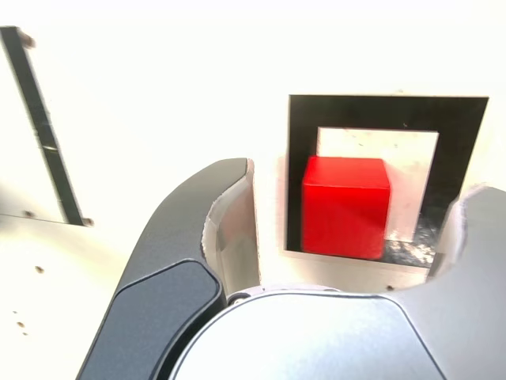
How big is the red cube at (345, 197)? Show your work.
Real size ≈ 5.4 cm
Endpoints: (343, 256), (347, 158)
Size in the image = √((347 - 343)² + (256 - 158)²) = 98 px
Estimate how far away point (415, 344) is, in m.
0.051
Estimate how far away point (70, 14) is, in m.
0.182
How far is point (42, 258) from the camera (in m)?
0.295
